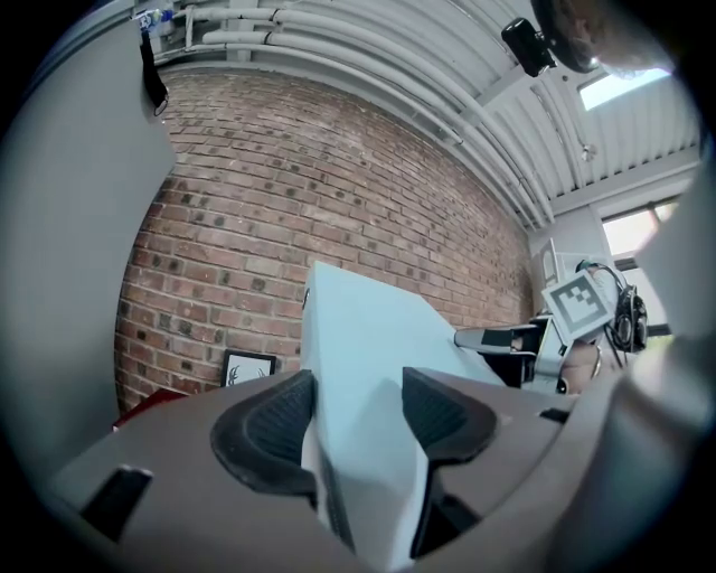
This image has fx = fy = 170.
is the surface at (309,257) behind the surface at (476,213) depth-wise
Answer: No
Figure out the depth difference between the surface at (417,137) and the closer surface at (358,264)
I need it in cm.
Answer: 36.7
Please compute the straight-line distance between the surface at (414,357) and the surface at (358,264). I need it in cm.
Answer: 53.6
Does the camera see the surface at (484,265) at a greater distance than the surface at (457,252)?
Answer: Yes
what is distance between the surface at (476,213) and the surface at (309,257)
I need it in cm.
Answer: 135.0
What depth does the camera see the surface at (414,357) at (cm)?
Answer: 12.2
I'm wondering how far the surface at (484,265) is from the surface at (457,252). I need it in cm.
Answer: 36.5
